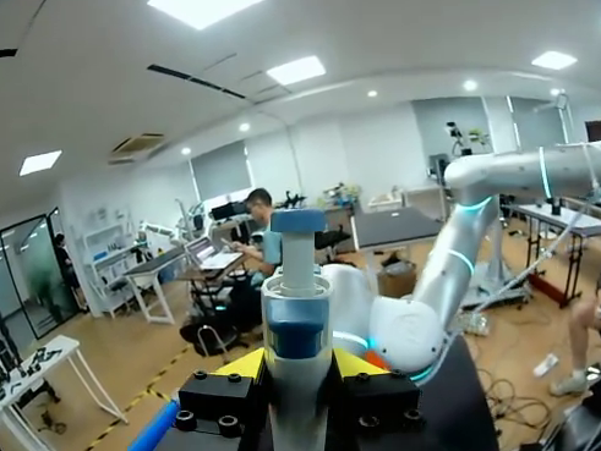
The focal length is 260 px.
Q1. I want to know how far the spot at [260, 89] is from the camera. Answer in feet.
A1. The spot at [260, 89] sits about 10.4 ft away.

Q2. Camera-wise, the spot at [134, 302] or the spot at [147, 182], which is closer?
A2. The spot at [134, 302], by the look of it.

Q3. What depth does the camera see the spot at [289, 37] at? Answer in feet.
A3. I'd say 6.3 ft.

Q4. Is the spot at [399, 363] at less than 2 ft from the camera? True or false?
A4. True

